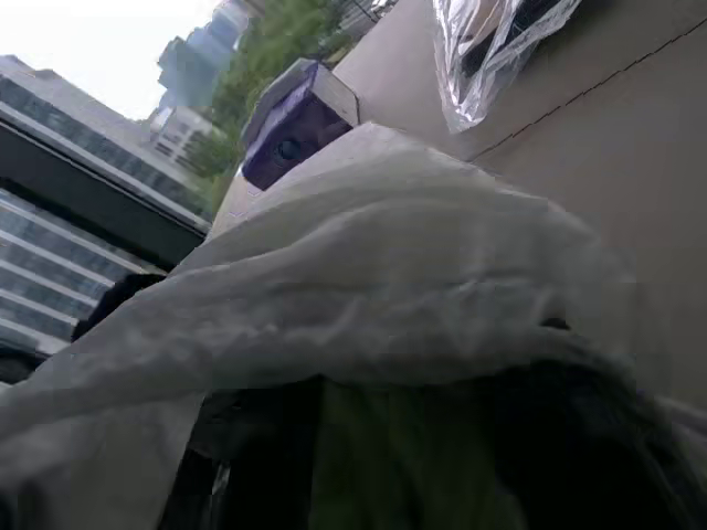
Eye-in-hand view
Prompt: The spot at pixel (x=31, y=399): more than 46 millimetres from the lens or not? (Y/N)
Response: Y

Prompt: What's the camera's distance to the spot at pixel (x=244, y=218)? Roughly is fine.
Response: 102 millimetres

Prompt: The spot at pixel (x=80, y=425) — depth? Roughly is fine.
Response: 61 millimetres

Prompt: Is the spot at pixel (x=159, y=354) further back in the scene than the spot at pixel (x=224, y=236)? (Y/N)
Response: N

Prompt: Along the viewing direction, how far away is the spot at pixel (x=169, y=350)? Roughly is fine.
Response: 63 millimetres

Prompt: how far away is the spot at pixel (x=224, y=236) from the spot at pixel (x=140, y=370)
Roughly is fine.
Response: 39 millimetres

